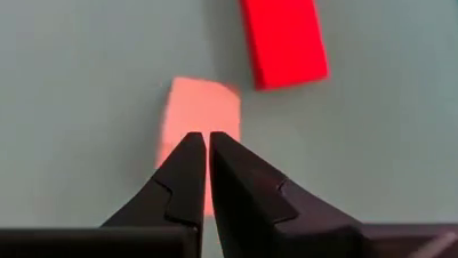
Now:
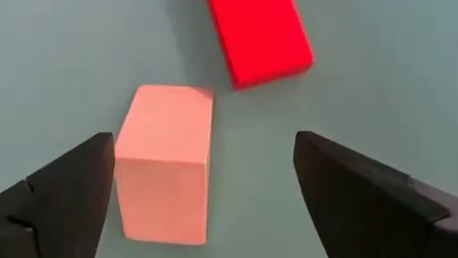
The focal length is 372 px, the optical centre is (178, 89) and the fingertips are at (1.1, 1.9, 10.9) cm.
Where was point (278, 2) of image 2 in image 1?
[306, 21]
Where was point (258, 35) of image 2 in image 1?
[286, 47]
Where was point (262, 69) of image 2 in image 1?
[285, 76]
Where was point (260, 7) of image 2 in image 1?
[291, 23]
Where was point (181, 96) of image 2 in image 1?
[212, 91]
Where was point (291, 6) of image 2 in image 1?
[317, 26]
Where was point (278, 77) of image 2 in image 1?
[297, 83]
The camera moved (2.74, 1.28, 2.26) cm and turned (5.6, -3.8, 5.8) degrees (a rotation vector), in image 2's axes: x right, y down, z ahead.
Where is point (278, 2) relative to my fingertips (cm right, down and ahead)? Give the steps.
Match in image 1: (306, 21)
Lens distortion: small
Without the rotation = (306, 21) rotated by (-5.6, 3.8, -5.8) degrees = (326, 43)
Disparity in x = 326 - 278 = 48 px
Pixels from centre = 326 - 178 = 148 px
Depth = (focal length * move right - pixels from centre * move ahead) / disparity = (372 * 2.74 - 148 * 2.26) / 48 = (1019.28 - 334.48) / 48 = 684.8 / 48 = 14.3 cm
Right of the camera = (x - centre x) * depth / focal length = (278 - 178) * 14.3 / 372 = 3.8 cm
Down from the camera = (y - centre y) * depth / focal length = (2 - 89) * 14.3 / 372 = -3.3 cm
From the fingertips = (right, down, depth) - fingertips = (3.8, -3.3, 14.3) - (1.1, 1.9, 10.9) = (2.7, -5.2, 3.4) cm
Between the fingers? no
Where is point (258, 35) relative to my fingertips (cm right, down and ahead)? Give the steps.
Match in image 1: (286, 47)
Lens distortion: small
Without the rotation = (286, 47) rotated by (-5.6, 3.8, -5.8) degrees = (309, 71)
Disparity in x = 309 - 258 = 51 px
Pixels from centre = 309 - 178 = 131 px
Depth = (focal length * move right - pixels from centre * move ahead) / disparity = (372 * 2.74 - 131 * 2.26) / 51 = (1019.28 - 296.06) / 51 = 723.22 / 51 = 14.2 cm
Right of the camera = (x - centre x) * depth / focal length = (258 - 178) * 14.2 / 372 = 3.1 cm
Down from the camera = (y - centre y) * depth / focal length = (35 - 89) * 14.2 / 372 = -2.1 cm
From the fingertips = (right, down, depth) - fingertips = (3.1, -2.1, 14.2) - (1.1, 1.9, 10.9) = (2.0, -4.0, 3.3) cm
Between the fingers? no
